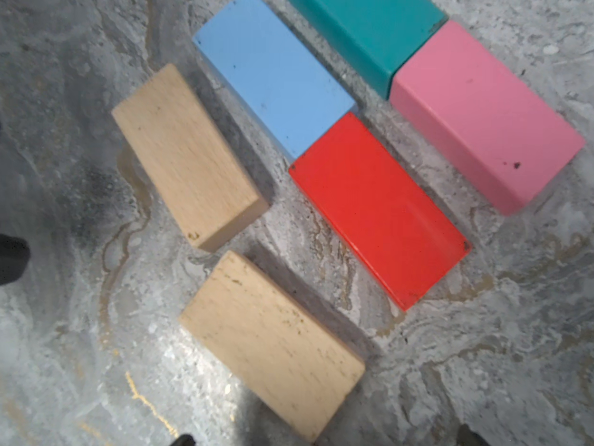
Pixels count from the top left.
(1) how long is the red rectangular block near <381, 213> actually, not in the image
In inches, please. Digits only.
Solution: 2.3
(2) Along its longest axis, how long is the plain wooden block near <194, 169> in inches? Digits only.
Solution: 2.3
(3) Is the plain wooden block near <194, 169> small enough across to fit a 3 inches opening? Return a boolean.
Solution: true
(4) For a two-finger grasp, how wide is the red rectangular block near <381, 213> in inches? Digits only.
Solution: 1.2
